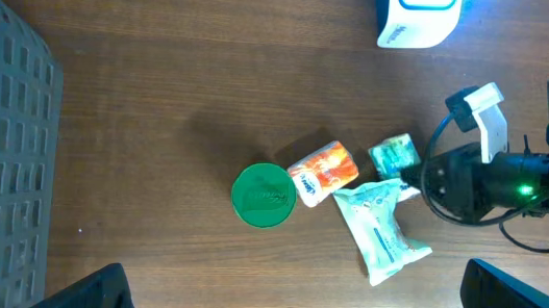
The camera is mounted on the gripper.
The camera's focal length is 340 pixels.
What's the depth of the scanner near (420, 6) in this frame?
The distance from the camera to the scanner near (420, 6) is 38 cm.
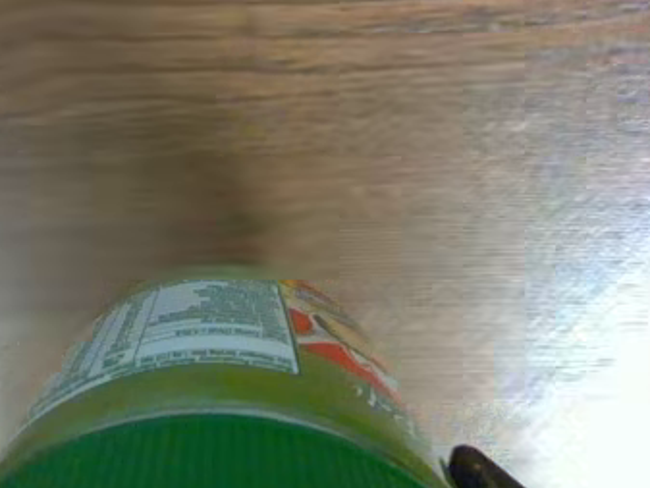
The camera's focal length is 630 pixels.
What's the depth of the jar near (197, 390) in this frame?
The distance from the camera to the jar near (197, 390) is 7 cm.
